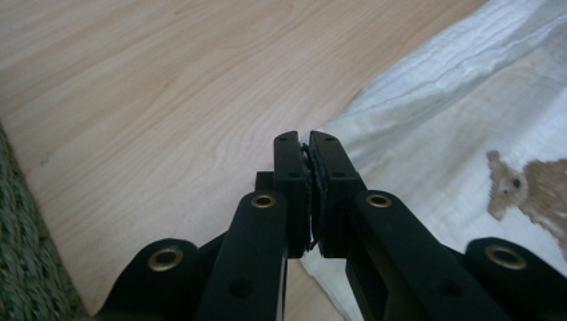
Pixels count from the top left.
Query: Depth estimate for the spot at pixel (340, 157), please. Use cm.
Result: about 9.5 cm
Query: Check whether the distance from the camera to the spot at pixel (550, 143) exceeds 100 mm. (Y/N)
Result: Y
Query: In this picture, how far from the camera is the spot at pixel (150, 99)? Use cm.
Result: about 21.4 cm
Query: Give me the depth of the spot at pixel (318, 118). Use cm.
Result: about 20.3 cm
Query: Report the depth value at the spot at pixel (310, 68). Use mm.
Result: about 223 mm
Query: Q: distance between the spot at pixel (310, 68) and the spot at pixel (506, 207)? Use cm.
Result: about 15.8 cm
